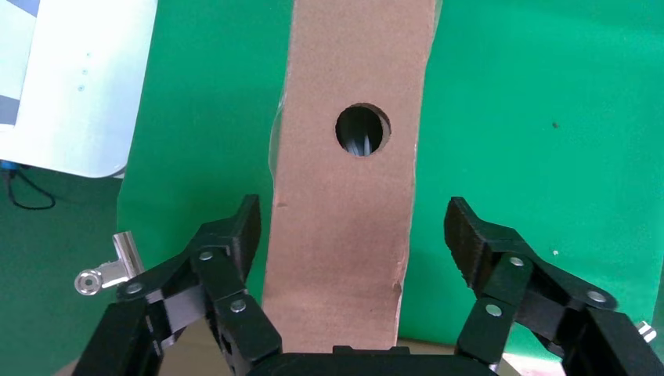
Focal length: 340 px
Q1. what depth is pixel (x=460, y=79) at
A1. about 36.4 cm

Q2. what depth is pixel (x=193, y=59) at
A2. about 37.3 cm

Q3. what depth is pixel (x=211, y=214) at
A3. about 37.2 cm

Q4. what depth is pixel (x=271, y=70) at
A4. about 37.0 cm

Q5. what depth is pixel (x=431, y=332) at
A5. about 36.6 cm

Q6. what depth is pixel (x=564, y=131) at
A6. about 36.1 cm

